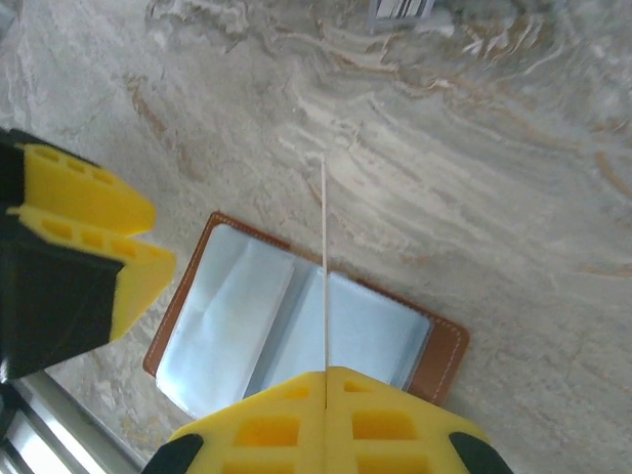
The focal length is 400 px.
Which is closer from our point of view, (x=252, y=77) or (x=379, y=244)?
(x=379, y=244)

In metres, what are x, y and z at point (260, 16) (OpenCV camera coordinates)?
(-0.036, -0.143, 0.260)

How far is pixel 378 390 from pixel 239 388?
145mm

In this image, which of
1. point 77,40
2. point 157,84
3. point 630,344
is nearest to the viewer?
point 630,344

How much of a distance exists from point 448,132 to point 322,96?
7.6 centimetres

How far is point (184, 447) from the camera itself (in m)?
0.061

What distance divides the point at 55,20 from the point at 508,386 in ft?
1.467

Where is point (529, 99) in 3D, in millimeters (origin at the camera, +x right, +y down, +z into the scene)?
(99, -64, 183)

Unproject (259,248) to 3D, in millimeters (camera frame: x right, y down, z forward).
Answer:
(-30, 6, 214)

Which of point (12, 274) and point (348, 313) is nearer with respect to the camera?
point (12, 274)

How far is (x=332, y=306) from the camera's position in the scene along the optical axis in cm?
19.1

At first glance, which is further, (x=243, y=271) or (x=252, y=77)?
(x=252, y=77)

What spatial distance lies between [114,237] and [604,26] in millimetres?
229

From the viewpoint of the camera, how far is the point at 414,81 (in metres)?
0.208

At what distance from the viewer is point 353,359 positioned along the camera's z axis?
182 mm

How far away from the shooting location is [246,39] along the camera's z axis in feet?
0.857

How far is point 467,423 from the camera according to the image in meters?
0.066

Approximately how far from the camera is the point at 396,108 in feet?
0.687

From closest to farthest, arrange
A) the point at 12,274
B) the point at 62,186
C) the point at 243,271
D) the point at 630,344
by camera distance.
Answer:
the point at 12,274 → the point at 630,344 → the point at 62,186 → the point at 243,271

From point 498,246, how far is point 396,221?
1.89 inches

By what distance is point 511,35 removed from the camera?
0.192m

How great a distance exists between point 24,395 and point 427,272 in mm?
297

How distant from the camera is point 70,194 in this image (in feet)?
0.604
